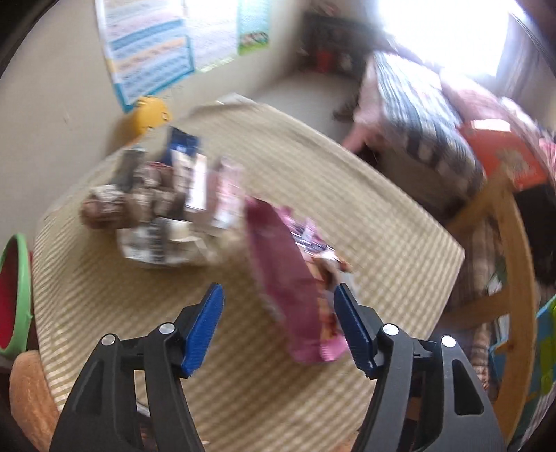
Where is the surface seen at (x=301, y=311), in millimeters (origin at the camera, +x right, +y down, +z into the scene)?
(15, 50, 133)

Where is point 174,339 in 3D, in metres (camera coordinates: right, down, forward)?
(-0.040, 0.040, 0.068)

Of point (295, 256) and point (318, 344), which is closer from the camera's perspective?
point (318, 344)

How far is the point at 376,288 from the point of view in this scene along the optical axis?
0.613 ft

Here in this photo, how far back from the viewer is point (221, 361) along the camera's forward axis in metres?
0.15

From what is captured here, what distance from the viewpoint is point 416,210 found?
9.51 inches

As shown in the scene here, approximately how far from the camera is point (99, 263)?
0.18m

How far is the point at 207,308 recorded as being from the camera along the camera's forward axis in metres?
0.09

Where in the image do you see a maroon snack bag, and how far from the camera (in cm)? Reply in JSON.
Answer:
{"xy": [292, 285], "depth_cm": 14.2}

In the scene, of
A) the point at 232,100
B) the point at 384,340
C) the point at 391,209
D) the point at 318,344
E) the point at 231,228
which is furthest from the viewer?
the point at 232,100

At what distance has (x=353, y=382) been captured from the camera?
14.1 centimetres

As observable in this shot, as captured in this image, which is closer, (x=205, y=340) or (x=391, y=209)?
(x=205, y=340)

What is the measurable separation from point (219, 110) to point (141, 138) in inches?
6.15

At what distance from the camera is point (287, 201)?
0.781 ft

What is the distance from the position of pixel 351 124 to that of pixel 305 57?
1.25 m

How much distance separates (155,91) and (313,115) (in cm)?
99.1

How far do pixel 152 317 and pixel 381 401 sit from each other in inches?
7.64

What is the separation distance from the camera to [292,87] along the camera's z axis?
1490 millimetres
